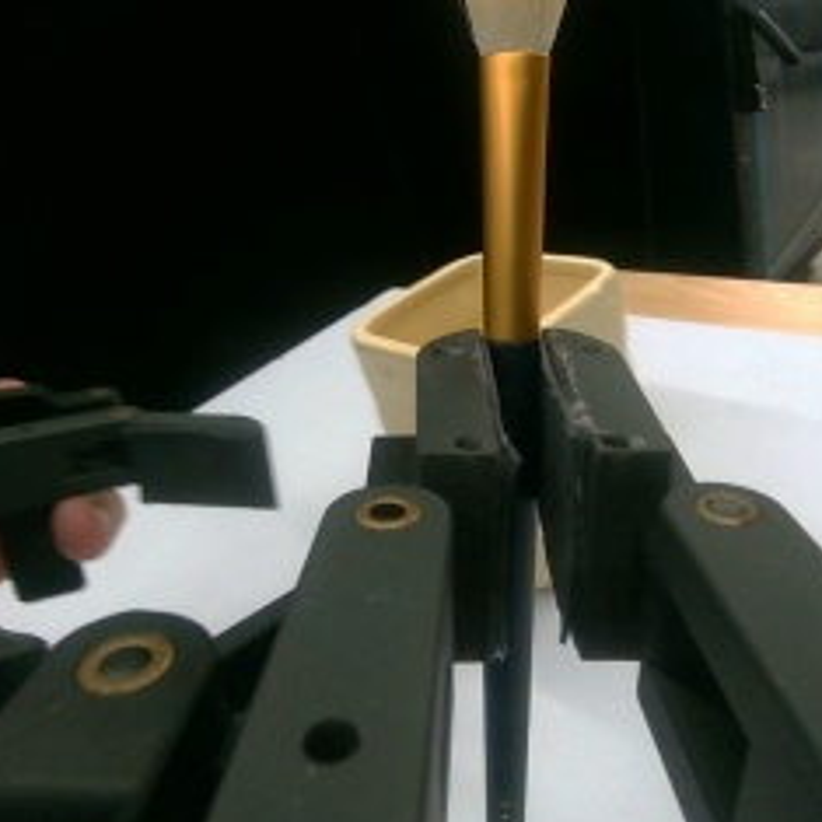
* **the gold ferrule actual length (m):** 0.033
